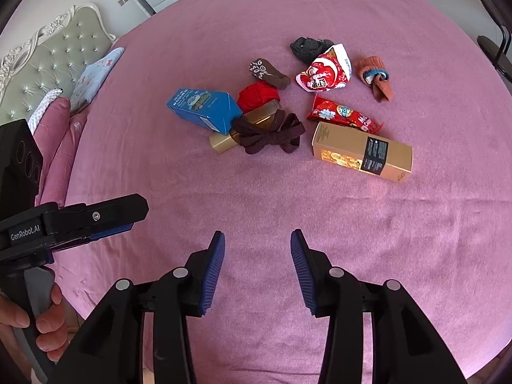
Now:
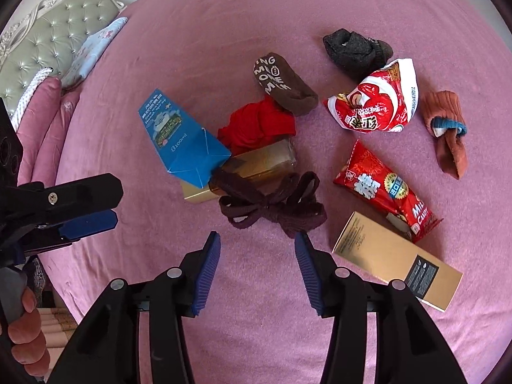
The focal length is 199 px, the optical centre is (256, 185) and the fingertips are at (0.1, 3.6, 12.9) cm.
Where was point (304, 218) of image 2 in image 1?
[291, 130]
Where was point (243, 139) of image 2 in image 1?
[249, 104]
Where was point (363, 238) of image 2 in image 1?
[328, 132]
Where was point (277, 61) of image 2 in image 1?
[263, 62]
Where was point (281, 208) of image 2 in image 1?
[277, 132]
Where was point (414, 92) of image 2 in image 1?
[347, 62]
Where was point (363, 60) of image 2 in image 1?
[315, 53]
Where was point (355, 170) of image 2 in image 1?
[318, 108]
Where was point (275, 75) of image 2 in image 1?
[263, 70]
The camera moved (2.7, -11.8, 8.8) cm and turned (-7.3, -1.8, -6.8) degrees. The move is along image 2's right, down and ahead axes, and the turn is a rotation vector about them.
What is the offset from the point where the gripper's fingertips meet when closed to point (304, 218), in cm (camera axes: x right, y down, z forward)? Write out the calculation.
Match in image 1: (291, 130)
Lens distortion: small
Without the rotation = (291, 130) rotated by (7.3, 1.8, 6.8) degrees = (307, 106)
Disparity in y = 106 - 218 = -112 px
Pixels from centre = 106 - 185 = -79 px
Depth = (focal length · move down - pixels from centre · move ahead) / disparity = (199 · (-11.8) - (-79) · 8.8) / (-112) = (-2348.2 - (-695.2)) / (-112) = -1653 / (-112) = 14.8 cm
Right of the camera = (x - centre x) · depth / focal length = (304 - 256) · 14.8 / 199 = 3.6 cm
Down from the camera = (y - centre y) · depth / focal length = (218 - 185) · 14.8 / 199 = 2.5 cm
Offset = (right, down, depth) - fingertips = (3.6, 2.5, 14.8) - (0.1, 3.6, 12.9) = (3.5, -1.1, 1.9) cm
Would closing now pinch that exact spot? no
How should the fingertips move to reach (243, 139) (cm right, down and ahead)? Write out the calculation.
Match in image 1: (249, 104)
Lens distortion: too large to triangulate
Estimated depth ≈ 18.3 cm
Right of the camera = (x - centre x) · depth / focal length = (243 - 256) · 18.3 / 199 = -1.2 cm
Down from the camera = (y - centre y) · depth / focal length = (139 - 185) · 18.3 / 199 = -4.2 cm
Offset = (right, down, depth) - fingertips = (-1.2, -4.2, 18.3) - (0.1, 3.6, 12.9) = (-1.3, -7.8, 5.4) cm
Would closing now pinch that exact spot? no
